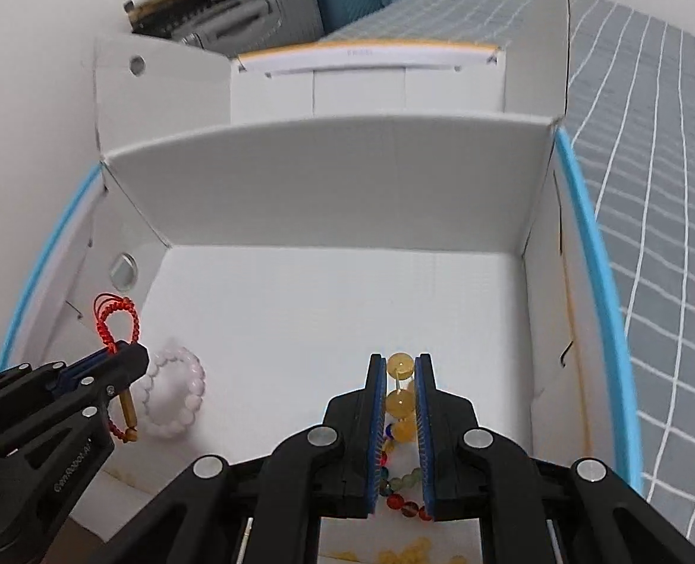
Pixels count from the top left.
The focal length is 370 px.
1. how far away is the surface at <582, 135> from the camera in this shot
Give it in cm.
It's 34.8 cm away.
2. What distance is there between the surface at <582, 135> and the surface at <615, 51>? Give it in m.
The distance is about 0.410 m.
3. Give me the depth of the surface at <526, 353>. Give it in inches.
Depth: 8.4 in.
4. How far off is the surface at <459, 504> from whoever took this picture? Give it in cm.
Depth: 6.0 cm.
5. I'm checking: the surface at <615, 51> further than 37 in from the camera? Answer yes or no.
no
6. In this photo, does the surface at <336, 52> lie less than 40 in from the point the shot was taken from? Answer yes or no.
yes
